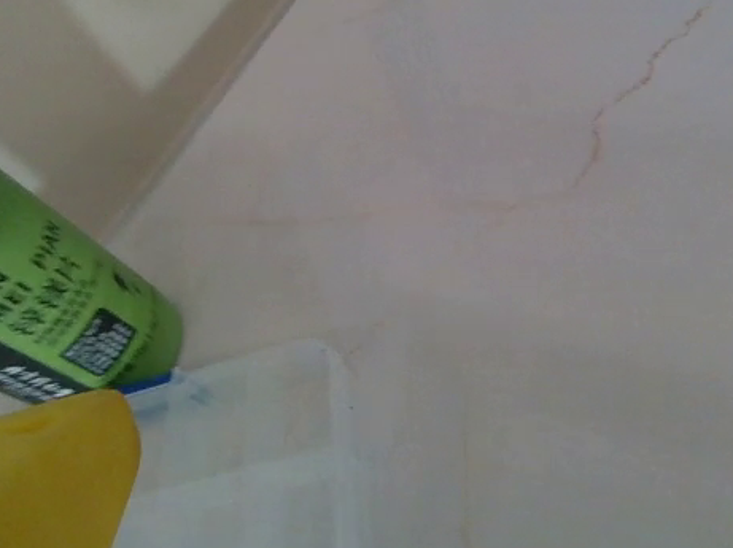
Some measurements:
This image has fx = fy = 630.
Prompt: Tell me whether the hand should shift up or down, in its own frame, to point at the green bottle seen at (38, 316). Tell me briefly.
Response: It's down in the gripper's frame.

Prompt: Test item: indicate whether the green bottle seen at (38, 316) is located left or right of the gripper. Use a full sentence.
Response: Measured against the claw, the green bottle seen at (38, 316) lies left.

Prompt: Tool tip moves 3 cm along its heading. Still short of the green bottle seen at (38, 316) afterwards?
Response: yes

